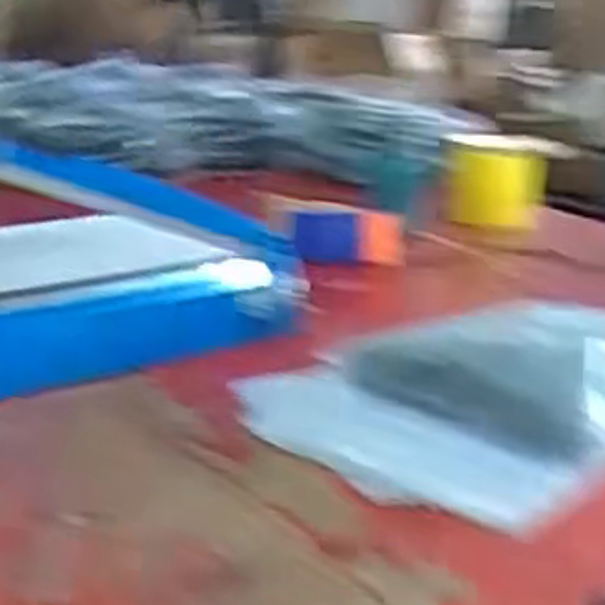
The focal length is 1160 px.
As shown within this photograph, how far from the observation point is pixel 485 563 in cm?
79.1

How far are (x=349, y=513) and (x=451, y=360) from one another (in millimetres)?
282

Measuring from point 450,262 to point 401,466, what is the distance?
2.305ft

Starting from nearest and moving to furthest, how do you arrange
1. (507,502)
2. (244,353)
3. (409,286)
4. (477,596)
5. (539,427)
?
(477,596) → (507,502) → (539,427) → (244,353) → (409,286)

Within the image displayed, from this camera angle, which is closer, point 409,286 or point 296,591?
point 296,591

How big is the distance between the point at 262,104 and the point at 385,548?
1.484 meters

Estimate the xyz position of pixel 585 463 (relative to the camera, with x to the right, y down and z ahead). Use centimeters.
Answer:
(22.8, 12.9, 93.7)

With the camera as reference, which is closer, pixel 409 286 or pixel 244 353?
pixel 244 353

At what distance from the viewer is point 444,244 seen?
169.3cm

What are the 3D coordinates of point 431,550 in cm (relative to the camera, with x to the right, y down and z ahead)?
(9.0, 17.1, 80.9)

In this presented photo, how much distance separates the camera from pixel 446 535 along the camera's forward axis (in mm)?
828

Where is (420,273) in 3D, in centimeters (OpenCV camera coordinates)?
(15.7, -3.8, 153.9)

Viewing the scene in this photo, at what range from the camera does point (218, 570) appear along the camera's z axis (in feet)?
2.527

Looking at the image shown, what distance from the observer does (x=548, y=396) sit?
3.303ft

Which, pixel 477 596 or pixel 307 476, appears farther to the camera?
pixel 307 476

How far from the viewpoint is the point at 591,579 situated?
2.484 ft

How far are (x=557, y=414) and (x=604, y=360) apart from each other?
8.9 cm

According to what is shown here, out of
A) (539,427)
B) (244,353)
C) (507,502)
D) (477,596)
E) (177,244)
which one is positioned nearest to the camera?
(477,596)

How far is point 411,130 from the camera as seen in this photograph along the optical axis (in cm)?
197.5

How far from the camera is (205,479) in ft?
2.932

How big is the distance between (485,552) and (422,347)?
0.345m

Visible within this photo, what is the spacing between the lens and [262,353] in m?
1.189

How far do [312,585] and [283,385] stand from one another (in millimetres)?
346
